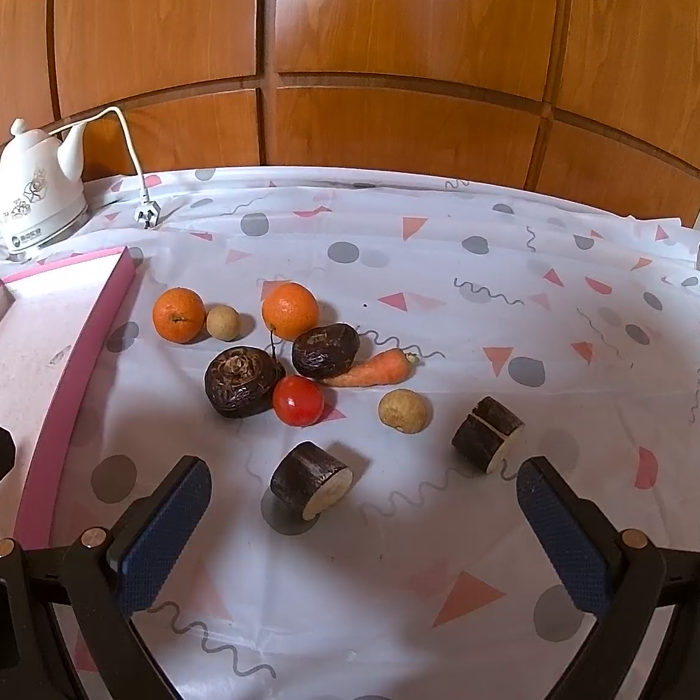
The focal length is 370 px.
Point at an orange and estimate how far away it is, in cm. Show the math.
Position in the image: (288, 311)
Edges: (265, 325), (312, 296)
Size in the image = sqrt((312 - 265)**2 + (325 - 296)**2) = 55 px
Actual size ~ 3.8 cm
Depth = focal length * actual size / size in the image = 370 * 3.8 / 55 = 25.6 cm
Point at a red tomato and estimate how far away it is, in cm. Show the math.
Position in the image: (298, 401)
Edges: (273, 401), (323, 401)
Size in the image = 323 - 273 = 50 px
Actual size ~ 2.9 cm
Depth = focal length * actual size / size in the image = 370 * 2.9 / 50 = 21.5 cm
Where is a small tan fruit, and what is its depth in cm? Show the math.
Position in the image: (402, 410)
Edges: (380, 399), (427, 420)
Size in the image = sqrt((427 - 380)**2 + (420 - 399)**2) = 51 px
Actual size ~ 2.9 cm
Depth = focal length * actual size / size in the image = 370 * 2.9 / 51 = 21.0 cm
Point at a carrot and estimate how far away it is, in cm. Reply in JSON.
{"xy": [393, 365], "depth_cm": 23.3}
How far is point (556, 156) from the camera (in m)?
0.442
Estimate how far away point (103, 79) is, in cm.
34.9
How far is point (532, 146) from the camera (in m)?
0.438
